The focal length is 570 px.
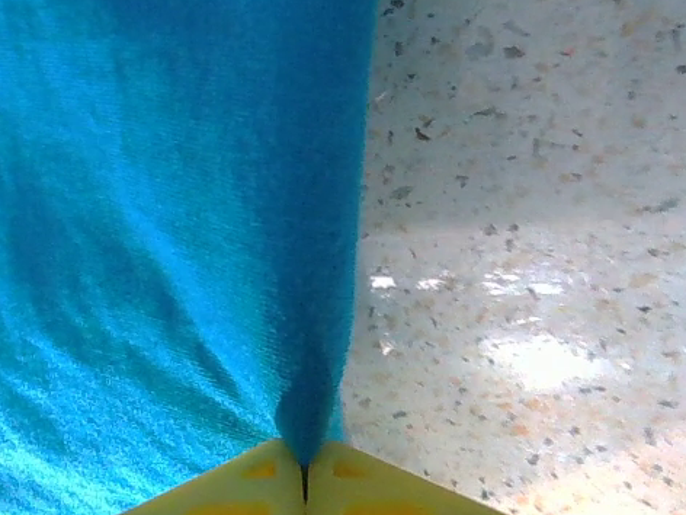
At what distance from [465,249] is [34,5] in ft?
0.332

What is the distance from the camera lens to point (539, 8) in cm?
10.5

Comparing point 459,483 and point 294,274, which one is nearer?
point 294,274

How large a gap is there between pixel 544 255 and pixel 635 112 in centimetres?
3.3

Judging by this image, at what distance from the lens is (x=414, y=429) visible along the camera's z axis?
147 millimetres

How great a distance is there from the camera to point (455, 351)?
0.136m

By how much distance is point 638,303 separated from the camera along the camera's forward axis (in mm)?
128

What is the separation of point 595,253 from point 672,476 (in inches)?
2.61

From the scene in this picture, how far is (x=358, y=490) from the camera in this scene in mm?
73

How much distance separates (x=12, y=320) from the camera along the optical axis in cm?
13.5

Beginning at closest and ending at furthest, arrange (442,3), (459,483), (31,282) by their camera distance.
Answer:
(442,3) < (31,282) < (459,483)

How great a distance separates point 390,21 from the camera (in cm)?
10.8

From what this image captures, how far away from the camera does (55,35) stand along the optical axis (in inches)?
4.29

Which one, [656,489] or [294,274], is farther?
[656,489]

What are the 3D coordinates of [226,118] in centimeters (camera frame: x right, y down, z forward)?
(-2.3, -2.8, 11.2)

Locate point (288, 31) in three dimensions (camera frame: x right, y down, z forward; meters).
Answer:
(-0.010, -0.042, 0.105)

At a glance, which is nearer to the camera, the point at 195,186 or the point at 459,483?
the point at 195,186

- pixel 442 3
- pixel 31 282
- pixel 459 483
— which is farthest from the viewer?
pixel 459 483

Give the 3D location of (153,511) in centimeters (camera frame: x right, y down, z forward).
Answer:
(-2.3, 3.0, 6.6)

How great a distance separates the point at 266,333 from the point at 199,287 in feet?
0.060

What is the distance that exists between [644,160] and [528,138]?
0.023 meters

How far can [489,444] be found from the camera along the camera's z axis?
0.482ft

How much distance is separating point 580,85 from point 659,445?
3.58 inches
